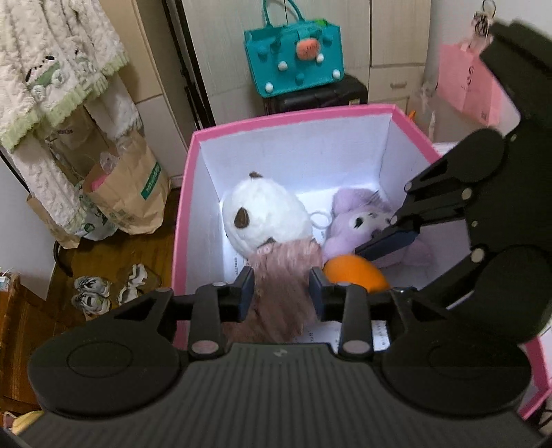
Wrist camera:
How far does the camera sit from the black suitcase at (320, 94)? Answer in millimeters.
772 millimeters

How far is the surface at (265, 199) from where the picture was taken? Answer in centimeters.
21.5 centimeters

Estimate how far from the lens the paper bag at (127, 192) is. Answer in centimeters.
81.2 centimeters

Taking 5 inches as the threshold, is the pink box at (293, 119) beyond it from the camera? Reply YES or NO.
YES

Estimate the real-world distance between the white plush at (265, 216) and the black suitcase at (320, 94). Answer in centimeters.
69.8 centimeters

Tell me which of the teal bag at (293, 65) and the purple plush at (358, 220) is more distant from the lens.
the teal bag

